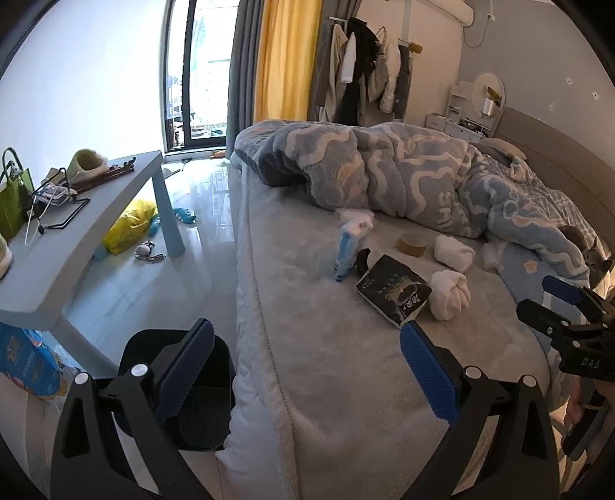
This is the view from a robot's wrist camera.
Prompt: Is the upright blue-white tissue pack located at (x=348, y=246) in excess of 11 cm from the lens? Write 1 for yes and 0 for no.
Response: 1

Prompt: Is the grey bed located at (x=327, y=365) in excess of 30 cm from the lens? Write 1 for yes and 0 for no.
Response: 0

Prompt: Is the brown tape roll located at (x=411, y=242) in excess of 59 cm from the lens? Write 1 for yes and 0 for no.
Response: 0

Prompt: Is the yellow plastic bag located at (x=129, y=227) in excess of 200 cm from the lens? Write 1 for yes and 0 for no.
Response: 0

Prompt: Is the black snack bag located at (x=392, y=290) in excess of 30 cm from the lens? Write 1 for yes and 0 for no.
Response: 0

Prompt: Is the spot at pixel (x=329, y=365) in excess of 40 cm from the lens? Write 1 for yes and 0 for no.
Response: 0

